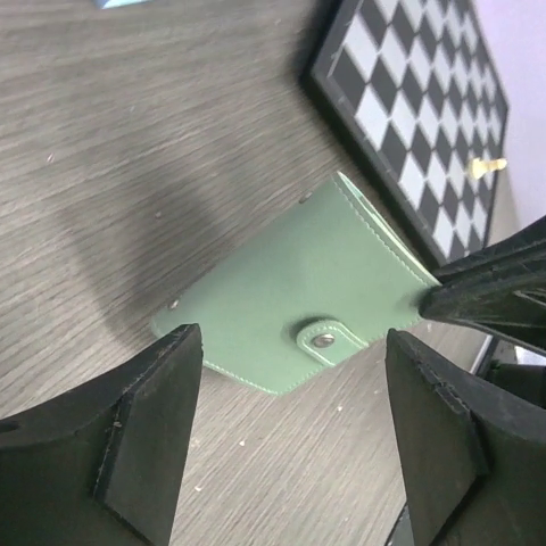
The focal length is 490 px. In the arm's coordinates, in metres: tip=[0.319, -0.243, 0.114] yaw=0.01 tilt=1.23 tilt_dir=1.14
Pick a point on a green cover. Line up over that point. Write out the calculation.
Green cover: pixel (325, 275)
Where the gripper would land: (113, 338)
Offset right in the picture: about 0.036 m
Offset up in the picture: about 0.024 m
Picture right, in the arm's axes = (cos(yaw), sin(yaw)) = (cos(0.01), sin(0.01)) = (1.000, 0.010)
Picture up, in the arm's axes = (-sin(yaw), cos(yaw)) = (-0.010, 1.000)
Move = offset right * picture right + offset up * picture up = 0.036 * (1.000, 0.010) + 0.024 * (-0.010, 1.000) = (0.036, 0.024) m
New position = tip + move = (0.319, -0.243) + (0.036, 0.024) = (0.355, -0.219) m
Distance to move = sqrt(0.036^2 + 0.024^2) = 0.043 m
Lined up before moving (within 0.02 m)? 0.043 >= 0.02, so no
